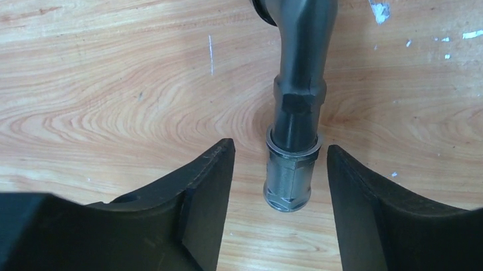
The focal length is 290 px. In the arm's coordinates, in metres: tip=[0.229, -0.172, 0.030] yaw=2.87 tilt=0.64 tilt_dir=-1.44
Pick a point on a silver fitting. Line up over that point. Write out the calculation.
Silver fitting: pixel (287, 189)
Spot straight below the gripper: (280, 150)
Error right in the image ≈ 0.009 m
Error up in the image ≈ -0.013 m
Image right, in the arm's axes = (cos(yaw), sin(yaw)) = (cos(2.87), sin(2.87)) = (-0.963, 0.268)
Image up, in the arm's axes = (-sin(yaw), cos(yaw)) = (-0.268, -0.963)
Move = error right · image right + error up · image up = 0.009 · (-0.963, 0.268) + (-0.013) · (-0.268, -0.963) = (-0.005, 0.015) m
Goal = tip + move = (0.229, -0.172) + (-0.005, 0.015) = (0.224, -0.157) m
Length of the move = √((-0.005)² + 0.015²) = 0.016 m
Lined up already (within 0.02 m)? 0.016 < 0.02, so yes
